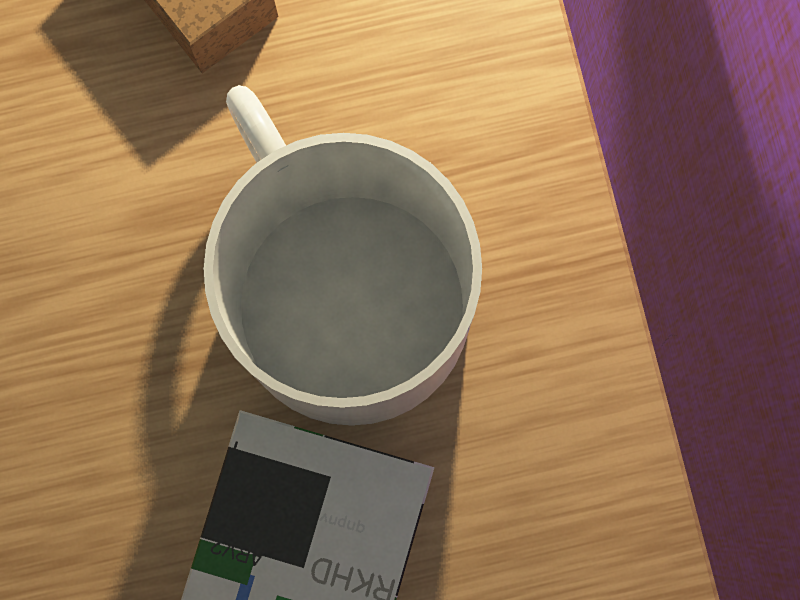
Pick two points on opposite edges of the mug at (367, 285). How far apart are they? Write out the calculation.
Actual size: about 9.0 cm
Edges: (211, 227), (470, 323)
Size in pixels = sqrt((470 - 211)^2 + (323 - 227)^2) = 276 px
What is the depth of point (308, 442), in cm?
54.3
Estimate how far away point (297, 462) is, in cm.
54.2
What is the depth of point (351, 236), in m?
0.579
